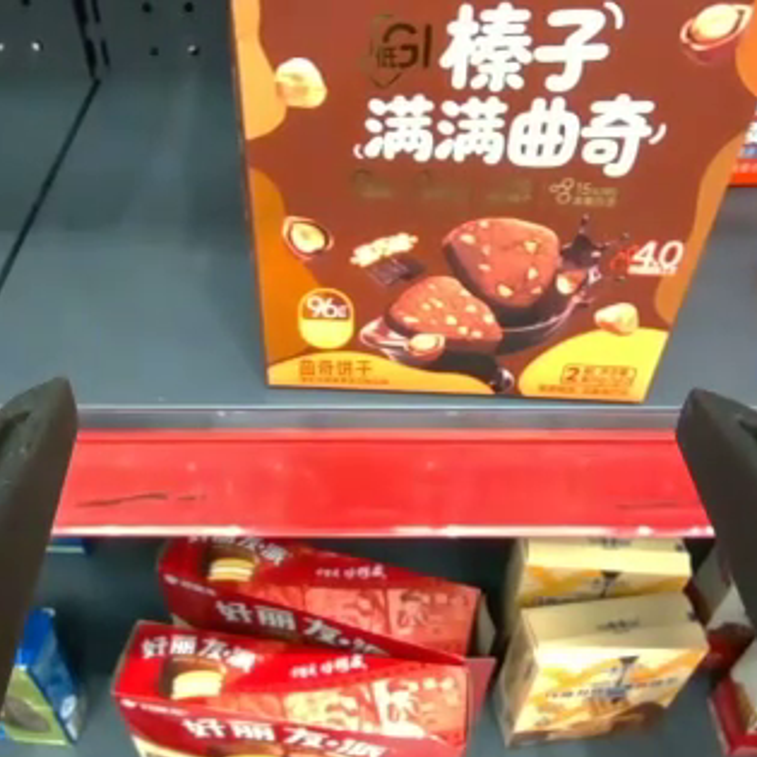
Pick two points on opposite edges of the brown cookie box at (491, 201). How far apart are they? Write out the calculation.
Real size ≈ 12.9 cm
Endpoints: (251, 201), (719, 201)
Size in pixels = 719 − 251 = 468 px
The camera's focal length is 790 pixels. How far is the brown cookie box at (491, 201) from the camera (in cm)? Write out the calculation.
Distance from the camera = focal length × real size ÷ size in pixels = 790 × 12.9 ÷ 468 = 21.8 cm
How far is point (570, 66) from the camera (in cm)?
19.1
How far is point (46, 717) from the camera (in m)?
0.582
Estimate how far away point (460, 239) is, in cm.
23.1
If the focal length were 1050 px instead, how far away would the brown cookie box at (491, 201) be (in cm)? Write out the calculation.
Distance from the camera = focal length × real size ÷ size in pixels = 1050 × 12.9 ÷ 468 = 28.9 cm
